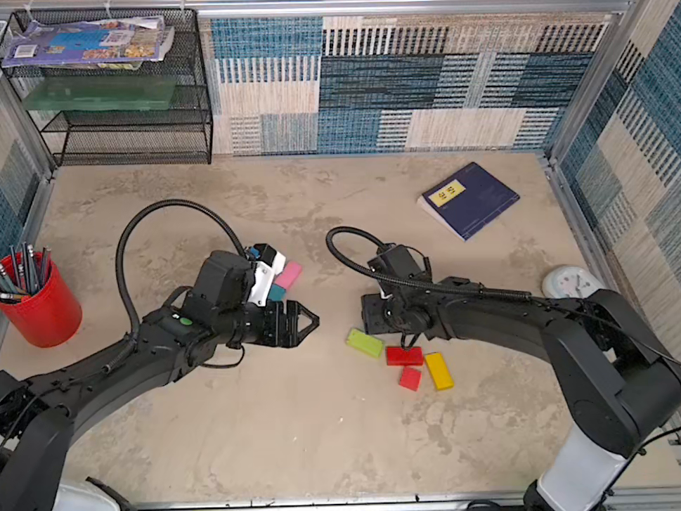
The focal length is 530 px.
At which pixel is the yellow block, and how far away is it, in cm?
(441, 374), 90.2 cm
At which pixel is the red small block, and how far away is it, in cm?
(410, 378), 90.5 cm
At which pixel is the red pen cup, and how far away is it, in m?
(24, 286), 0.903 m
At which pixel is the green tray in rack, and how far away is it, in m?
(123, 93), 1.029 m
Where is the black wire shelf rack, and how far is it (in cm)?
(99, 86), 103.9 cm
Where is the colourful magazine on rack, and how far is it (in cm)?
(124, 42), 84.3 cm
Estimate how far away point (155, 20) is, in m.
0.93
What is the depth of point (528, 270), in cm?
103.6
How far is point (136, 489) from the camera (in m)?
0.80
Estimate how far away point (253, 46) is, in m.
1.05
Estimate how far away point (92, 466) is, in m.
0.82
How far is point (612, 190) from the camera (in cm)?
108.5
